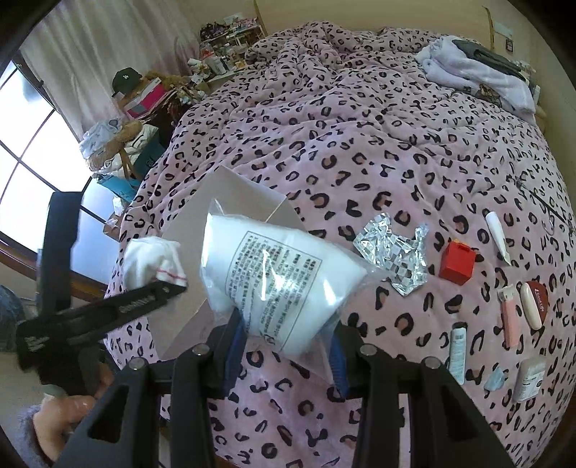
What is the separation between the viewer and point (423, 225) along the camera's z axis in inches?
11.65

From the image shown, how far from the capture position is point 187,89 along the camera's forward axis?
112.1 centimetres

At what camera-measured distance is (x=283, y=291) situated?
0.10 meters

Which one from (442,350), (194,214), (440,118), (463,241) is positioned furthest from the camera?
(440,118)

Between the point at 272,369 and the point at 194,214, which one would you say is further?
the point at 272,369

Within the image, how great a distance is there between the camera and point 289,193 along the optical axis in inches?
17.08

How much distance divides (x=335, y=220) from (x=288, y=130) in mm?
314

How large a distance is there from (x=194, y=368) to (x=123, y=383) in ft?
0.10

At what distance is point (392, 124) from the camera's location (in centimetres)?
43.4

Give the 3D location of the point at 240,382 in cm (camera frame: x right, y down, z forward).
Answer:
(-7.7, 24.0, 34.3)

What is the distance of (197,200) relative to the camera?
23.1 cm

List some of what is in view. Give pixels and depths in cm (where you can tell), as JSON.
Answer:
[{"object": "red box", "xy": [457, 263], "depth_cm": 25.6}, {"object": "printed label", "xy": [277, 281], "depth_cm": 9.7}, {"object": "red-and-white case", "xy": [533, 302]}, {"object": "white tube", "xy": [499, 234]}]

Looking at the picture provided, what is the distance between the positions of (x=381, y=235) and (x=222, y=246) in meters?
0.29

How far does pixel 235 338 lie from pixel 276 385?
0.29 metres

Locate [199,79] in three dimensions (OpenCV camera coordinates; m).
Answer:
(-0.626, -1.260, 1.199)

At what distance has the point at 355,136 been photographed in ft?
1.40

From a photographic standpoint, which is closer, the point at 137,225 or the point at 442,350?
the point at 442,350

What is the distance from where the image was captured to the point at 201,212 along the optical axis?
0.748 ft
